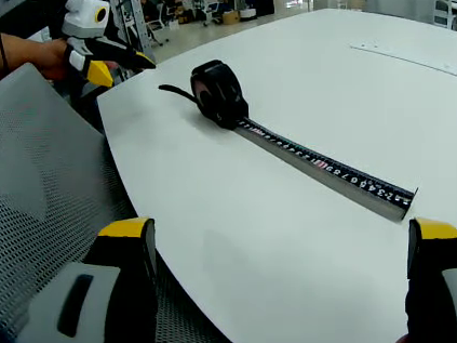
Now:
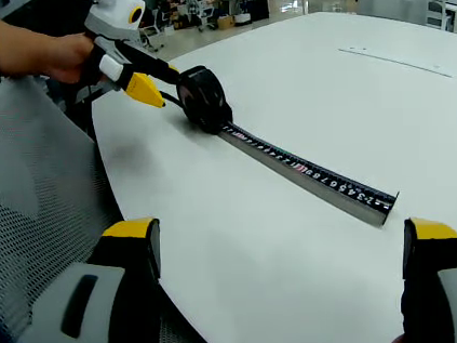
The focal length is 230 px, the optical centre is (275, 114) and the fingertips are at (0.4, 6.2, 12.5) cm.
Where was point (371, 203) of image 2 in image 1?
[391, 198]
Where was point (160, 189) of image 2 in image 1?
[173, 184]
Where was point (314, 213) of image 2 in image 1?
[331, 209]
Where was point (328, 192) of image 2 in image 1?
[349, 187]
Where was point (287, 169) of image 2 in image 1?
[307, 165]
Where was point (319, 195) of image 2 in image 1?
[339, 190]
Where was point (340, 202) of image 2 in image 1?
[360, 198]
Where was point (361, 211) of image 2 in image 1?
[381, 207]
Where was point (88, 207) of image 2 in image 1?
[97, 201]
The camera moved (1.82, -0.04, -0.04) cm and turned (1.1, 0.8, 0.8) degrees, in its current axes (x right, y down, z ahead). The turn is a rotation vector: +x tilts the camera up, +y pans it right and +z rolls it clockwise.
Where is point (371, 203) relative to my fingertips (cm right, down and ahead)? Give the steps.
Same point in image 1: (391, 198)
Lens distortion: too large to triangulate
Estimated depth ≈ 17.8 cm
Right of the camera ≈ 8.4 cm
Down from the camera ≈ 7.7 cm
From the fingertips = (right, down, depth) − fingertips = (8.4, 7.7, 17.8) − (0.4, 6.2, 12.5) = (8.0, 1.5, 5.3) cm
Between the fingers? no
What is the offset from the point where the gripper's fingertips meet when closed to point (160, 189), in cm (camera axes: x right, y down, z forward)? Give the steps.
Same point in image 1: (173, 184)
Lens distortion: too large to triangulate
Estimated depth ≈ 23.6 cm
Right of the camera ≈ -13.5 cm
Down from the camera ≈ 8.8 cm
From the fingertips = (right, down, depth) − fingertips = (-13.5, 8.8, 23.6) − (0.4, 6.2, 12.5) = (-13.9, 2.6, 11.1) cm
Between the fingers? no
